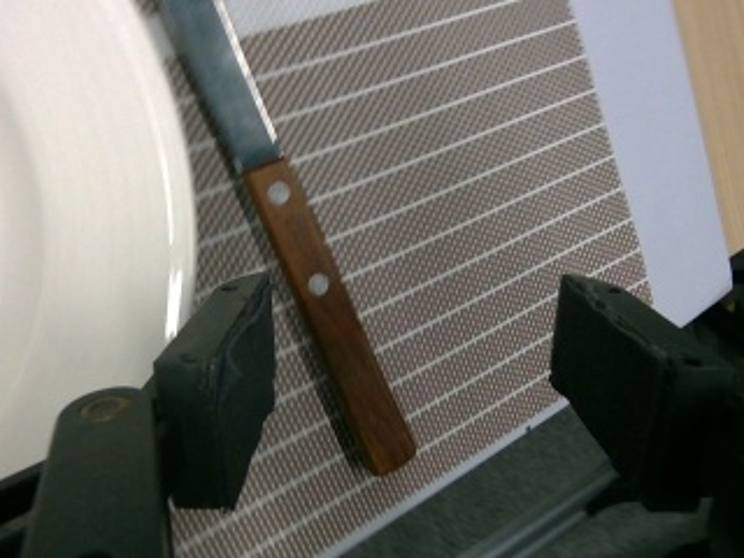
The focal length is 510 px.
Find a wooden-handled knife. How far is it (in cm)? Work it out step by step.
Position in the image: (198, 24)
Opposite edges: (271, 239), (314, 220)
Span in the image = √((314 − 271)² + (239 − 220)²) = 47 px
Real span ≈ 1.3 cm
Distance from the camera = focal length × real span / span in the image = 510 × 1.3 / 47 = 14.1 cm
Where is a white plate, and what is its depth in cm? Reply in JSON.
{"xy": [38, 215], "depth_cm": 10.7}
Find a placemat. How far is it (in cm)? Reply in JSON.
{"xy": [431, 101], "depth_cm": 16.3}
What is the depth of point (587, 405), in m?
0.090
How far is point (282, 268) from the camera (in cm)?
14.4
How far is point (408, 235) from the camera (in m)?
0.163
